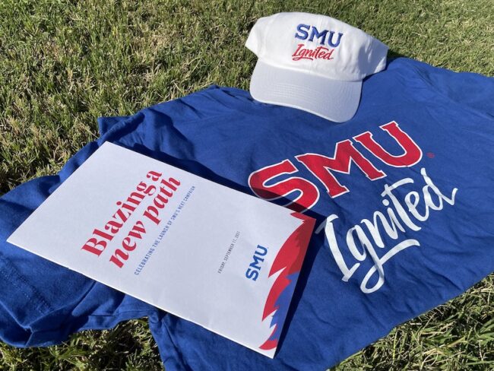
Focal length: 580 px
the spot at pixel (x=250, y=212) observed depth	53.6 cm
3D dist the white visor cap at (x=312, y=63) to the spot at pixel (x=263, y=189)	17.5 cm
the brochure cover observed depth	50.7 cm
